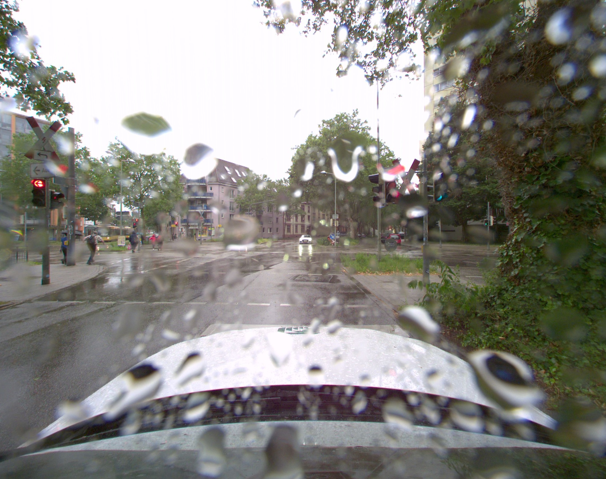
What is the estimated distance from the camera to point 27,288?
23.0 feet

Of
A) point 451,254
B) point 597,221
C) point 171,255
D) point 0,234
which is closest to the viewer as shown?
point 451,254

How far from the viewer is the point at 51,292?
21.5 feet

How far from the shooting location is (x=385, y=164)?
23.2ft

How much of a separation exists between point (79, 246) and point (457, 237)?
16.3 m

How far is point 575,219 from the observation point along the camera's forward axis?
3386 cm

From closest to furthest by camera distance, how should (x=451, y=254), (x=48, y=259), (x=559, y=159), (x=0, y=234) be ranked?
(x=451, y=254) → (x=48, y=259) → (x=559, y=159) → (x=0, y=234)

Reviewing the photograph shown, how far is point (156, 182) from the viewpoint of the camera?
112 ft

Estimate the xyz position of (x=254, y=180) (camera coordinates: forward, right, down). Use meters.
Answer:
(53.42, -10.54, -12.34)

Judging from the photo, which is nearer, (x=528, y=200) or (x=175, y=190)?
(x=528, y=200)

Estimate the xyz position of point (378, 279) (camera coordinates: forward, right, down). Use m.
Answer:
(8.10, 2.36, 1.21)

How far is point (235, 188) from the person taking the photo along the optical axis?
56.9 meters

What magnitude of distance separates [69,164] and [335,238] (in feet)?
81.9

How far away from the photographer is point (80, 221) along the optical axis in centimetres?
791

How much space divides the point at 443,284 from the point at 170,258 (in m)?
13.8

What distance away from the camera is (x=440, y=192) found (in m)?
6.89

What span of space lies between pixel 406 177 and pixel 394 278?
311 centimetres

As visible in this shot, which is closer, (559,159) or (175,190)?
(559,159)

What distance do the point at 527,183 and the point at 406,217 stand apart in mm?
15955

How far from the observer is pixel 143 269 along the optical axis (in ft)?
33.5

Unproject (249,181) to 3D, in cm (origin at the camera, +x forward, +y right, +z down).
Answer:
(5371, -1166, -1227)

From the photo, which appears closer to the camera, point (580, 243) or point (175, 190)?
point (580, 243)

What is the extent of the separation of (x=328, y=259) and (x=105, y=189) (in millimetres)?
28260
